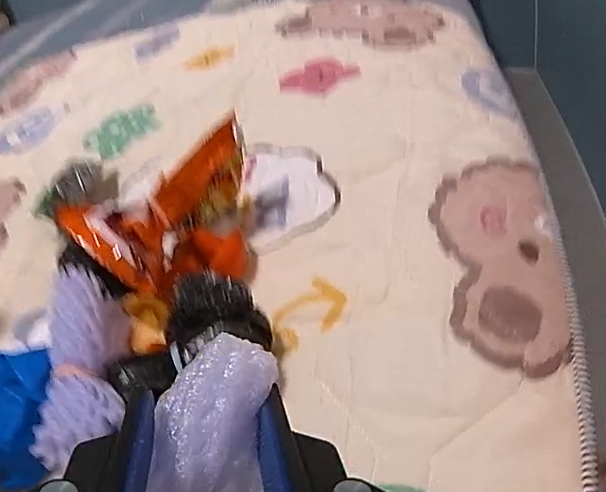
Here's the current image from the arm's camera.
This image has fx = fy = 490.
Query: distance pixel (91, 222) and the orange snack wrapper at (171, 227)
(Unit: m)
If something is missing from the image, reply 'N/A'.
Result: 0.054 metres
